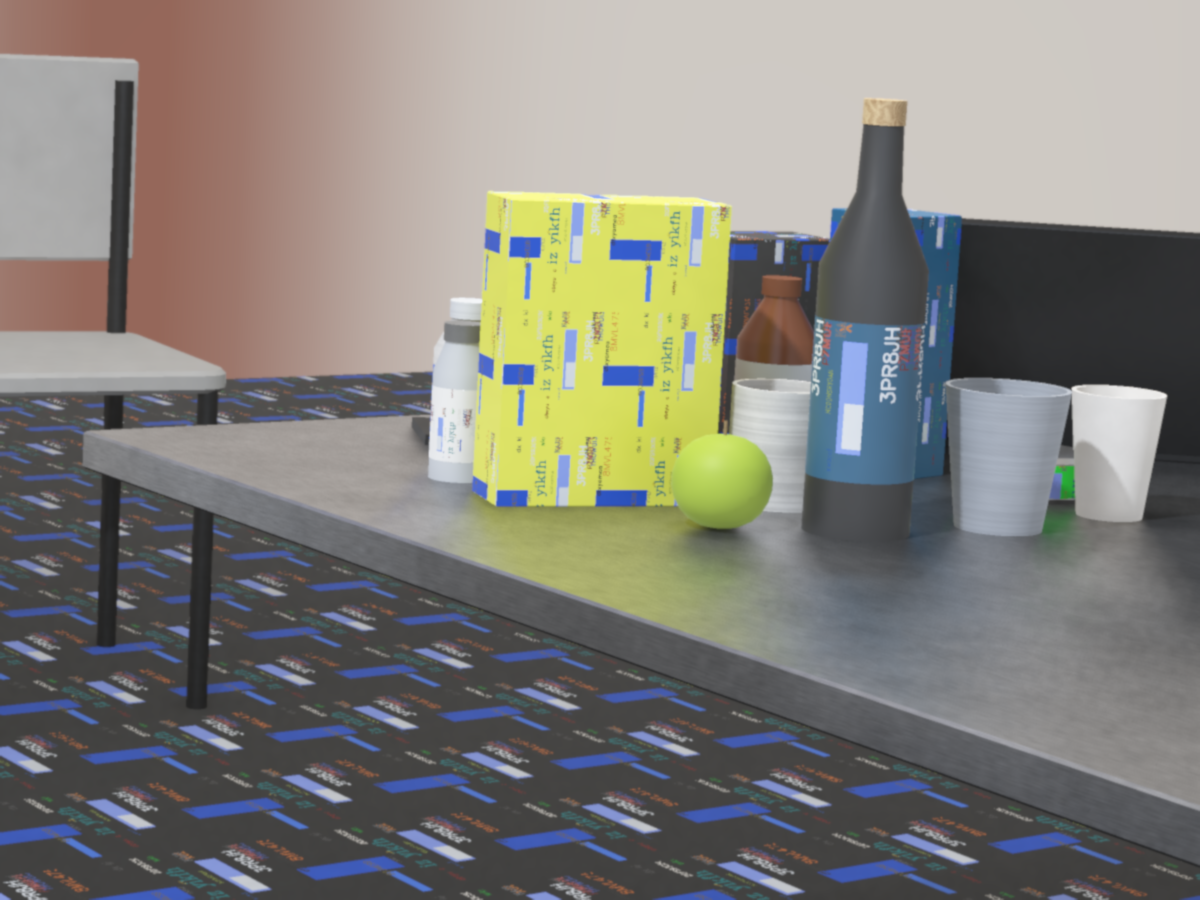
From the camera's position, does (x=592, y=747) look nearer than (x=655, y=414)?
No

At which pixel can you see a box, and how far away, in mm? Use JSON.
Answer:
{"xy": [597, 345], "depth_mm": 2155}

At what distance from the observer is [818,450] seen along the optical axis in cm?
210.5

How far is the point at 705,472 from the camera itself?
2.084 meters

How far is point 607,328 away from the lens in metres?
2.155

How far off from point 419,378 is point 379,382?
144 millimetres

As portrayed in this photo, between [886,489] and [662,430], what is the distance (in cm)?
17.9

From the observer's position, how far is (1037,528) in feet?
7.094

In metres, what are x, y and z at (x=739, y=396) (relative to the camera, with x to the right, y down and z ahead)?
(0.101, -0.039, 2.201)

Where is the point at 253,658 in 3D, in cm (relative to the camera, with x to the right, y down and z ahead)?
(-50.2, 30.2, 441.9)

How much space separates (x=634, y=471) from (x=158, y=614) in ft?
8.538

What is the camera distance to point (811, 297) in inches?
95.85

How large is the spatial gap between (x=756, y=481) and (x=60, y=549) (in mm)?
3210

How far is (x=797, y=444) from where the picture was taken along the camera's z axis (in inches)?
86.19

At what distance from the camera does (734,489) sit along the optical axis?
208.2 cm

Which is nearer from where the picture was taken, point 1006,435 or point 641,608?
point 641,608

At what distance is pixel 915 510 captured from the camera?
2.235 m

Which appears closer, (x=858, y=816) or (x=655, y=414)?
(x=655, y=414)
